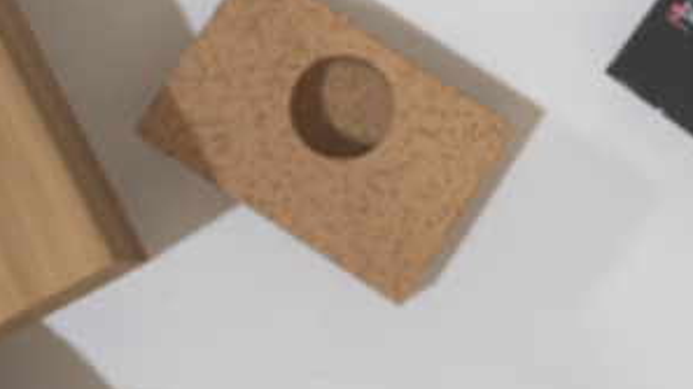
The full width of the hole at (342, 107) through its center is 23 mm.
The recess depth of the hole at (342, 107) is 15 mm.
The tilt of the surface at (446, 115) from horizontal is 0°.
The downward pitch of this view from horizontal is 88°.
